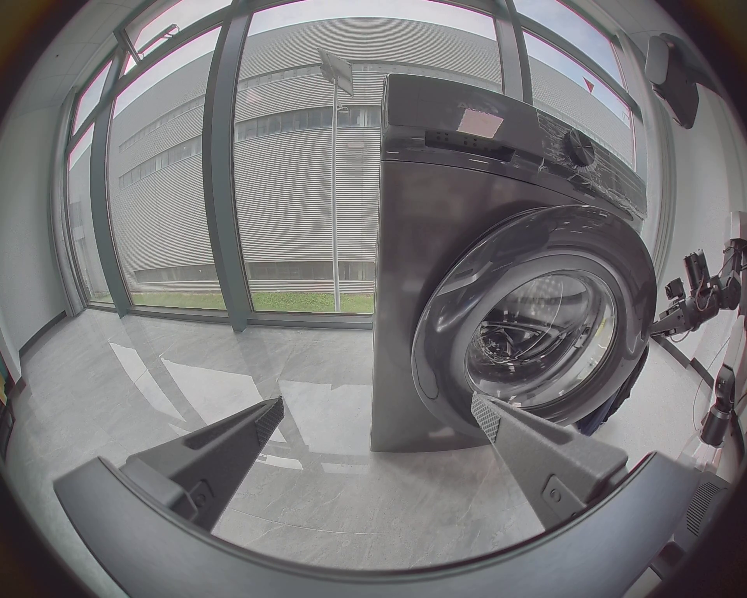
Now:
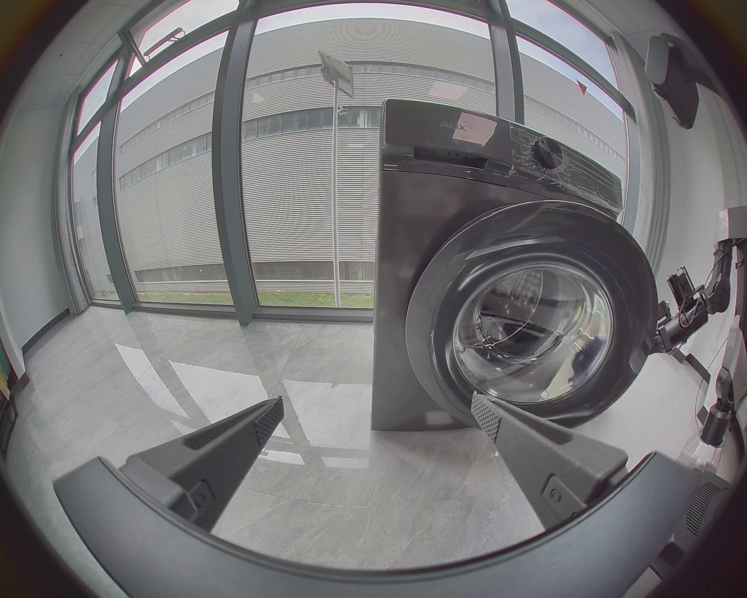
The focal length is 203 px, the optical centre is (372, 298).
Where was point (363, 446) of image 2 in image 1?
[361, 468]
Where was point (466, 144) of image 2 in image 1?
[490, 130]
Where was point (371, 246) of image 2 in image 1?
[372, 246]
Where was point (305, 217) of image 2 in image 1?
[300, 218]
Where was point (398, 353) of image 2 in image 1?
[401, 378]
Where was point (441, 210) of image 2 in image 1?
[458, 211]
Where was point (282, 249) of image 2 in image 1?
[276, 252]
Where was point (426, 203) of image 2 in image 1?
[440, 202]
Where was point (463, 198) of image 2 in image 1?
[486, 197]
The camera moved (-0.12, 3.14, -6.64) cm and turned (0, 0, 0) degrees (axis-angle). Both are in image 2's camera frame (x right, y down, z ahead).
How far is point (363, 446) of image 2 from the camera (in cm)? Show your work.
Match in image 1: (361, 468)
Lens distortion: too large to triangulate
Depth by eye ≈ 54.7 cm
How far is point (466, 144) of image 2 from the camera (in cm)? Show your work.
Match in image 1: (490, 130)
Lens distortion: too large to triangulate
Depth by eye ≈ 24.4 cm
